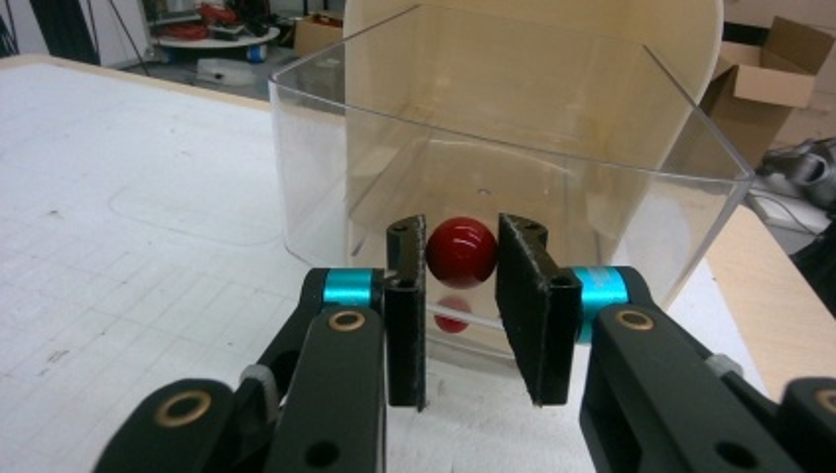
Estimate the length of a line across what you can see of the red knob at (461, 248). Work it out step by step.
True size ≈ 1.9 cm
Edge pixels: (461, 217), (461, 288)
Size in pixels = 288 - 217 = 71 px
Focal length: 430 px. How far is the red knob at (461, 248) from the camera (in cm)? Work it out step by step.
Depth = focal length * true size / size in pixels = 430 * 1.9 / 71 = 11.5 cm
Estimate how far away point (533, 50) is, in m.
0.29
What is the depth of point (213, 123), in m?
0.46
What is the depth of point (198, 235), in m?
0.31
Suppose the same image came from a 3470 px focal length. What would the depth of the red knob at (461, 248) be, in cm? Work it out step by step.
Depth = focal length * true size / size in pixels = 3470 * 1.9 / 71 = 92.9 cm
